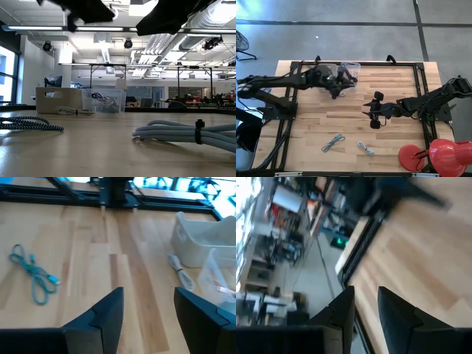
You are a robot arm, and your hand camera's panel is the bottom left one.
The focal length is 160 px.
[request] what depth is the beige bin at column 212, row 235 at
A: 84.5 centimeters
B: 46.7 centimeters
[reply] B
[request] Identify the one closer to the camera: the spot at pixel column 75, row 206 or the spot at pixel column 234, row 269.
A: the spot at pixel column 75, row 206
B: the spot at pixel column 234, row 269
[reply] B
[request] From the camera, how far is the spot at pixel column 172, row 207?
A: 83.6 centimeters
B: 56.0 centimeters
C: 37.5 centimeters
[reply] B
[request] Guess how far the spot at pixel column 148, row 254 is from the lens.
A: 23.9 centimeters
B: 40.8 centimeters
C: 14.0 centimeters
D: 8.2 centimeters
[reply] B
[request] Could you figure out which of the spot at pixel column 37, row 325 and the spot at pixel column 102, row 236 is farther away?
A: the spot at pixel column 102, row 236
B: the spot at pixel column 37, row 325
[reply] A
[request] Tell me how far it is between the spot at pixel column 37, row 325 and the beige bin at column 212, row 235.
A: 30.6 centimeters
B: 50.4 centimeters
[reply] B
[request] For this image, is the spot at pixel column 130, row 329 less than 50 centimeters away from the camera?
A: Yes
B: No
[reply] A
